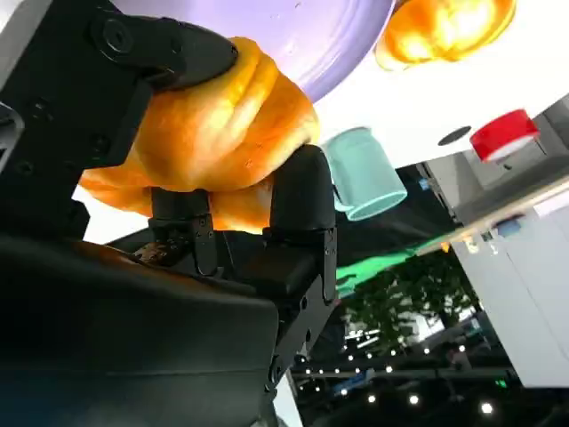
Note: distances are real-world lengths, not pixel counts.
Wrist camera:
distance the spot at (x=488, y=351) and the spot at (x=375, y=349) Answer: 4.2 feet
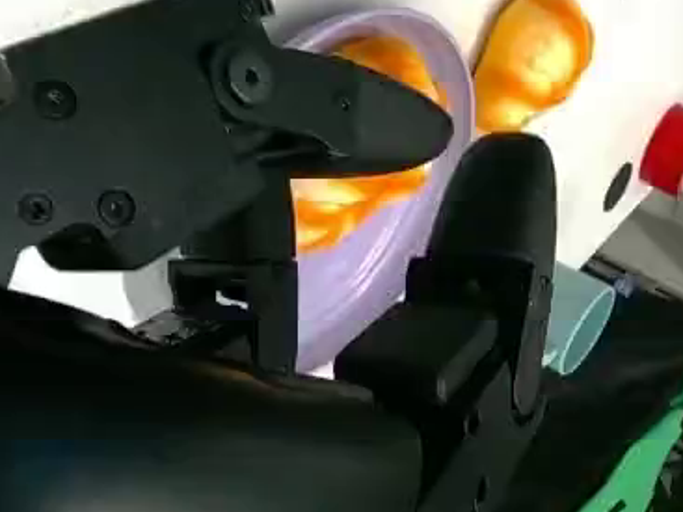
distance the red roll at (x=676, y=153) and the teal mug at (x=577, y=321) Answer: 1.1 feet
